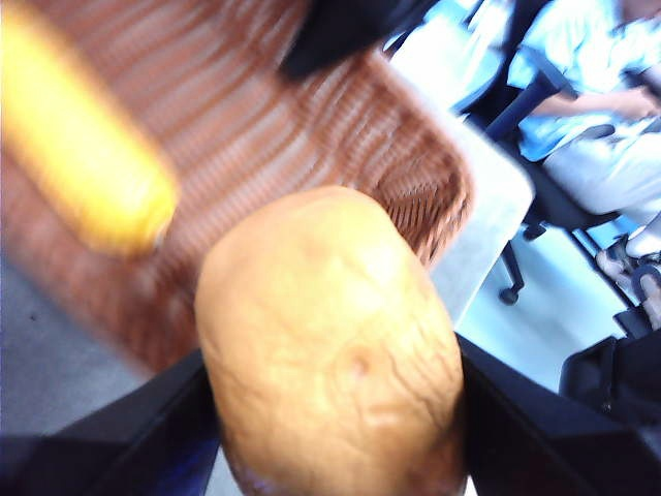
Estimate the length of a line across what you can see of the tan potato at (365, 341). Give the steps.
Physical span ≈ 6.7 cm
Edges: (202, 347), (456, 339)
Span in pixels = √((456 - 202)² + (347 - 339)²) = 254 px
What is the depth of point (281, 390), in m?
0.108
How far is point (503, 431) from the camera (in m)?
0.118
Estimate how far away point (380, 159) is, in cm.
33.5
